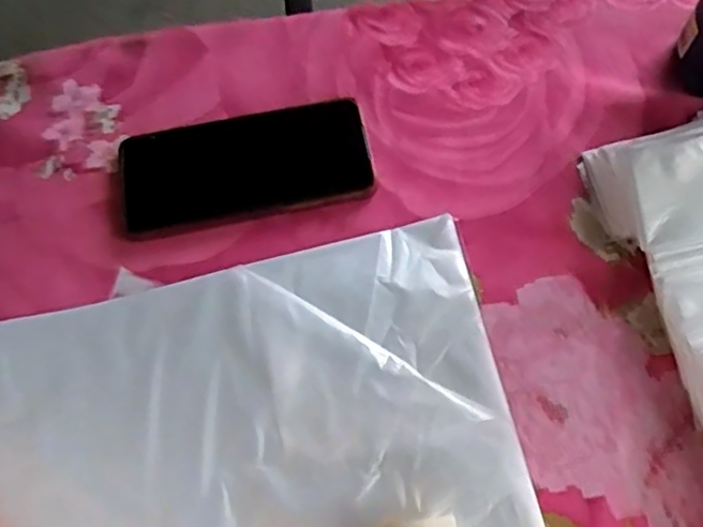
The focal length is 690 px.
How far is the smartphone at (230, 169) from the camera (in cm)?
45.3
